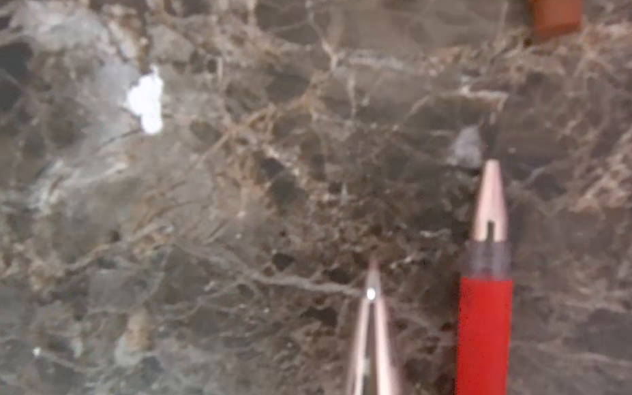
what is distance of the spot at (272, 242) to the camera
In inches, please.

Approx. 4.0 inches.

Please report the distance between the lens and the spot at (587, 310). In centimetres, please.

Approx. 9.4 centimetres.

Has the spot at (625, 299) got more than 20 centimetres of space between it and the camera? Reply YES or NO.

NO.

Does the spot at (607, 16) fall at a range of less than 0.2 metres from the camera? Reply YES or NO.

YES.

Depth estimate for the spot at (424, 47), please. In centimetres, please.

Approx. 9.8 centimetres.

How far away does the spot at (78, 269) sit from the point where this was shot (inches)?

Approx. 4.2 inches.

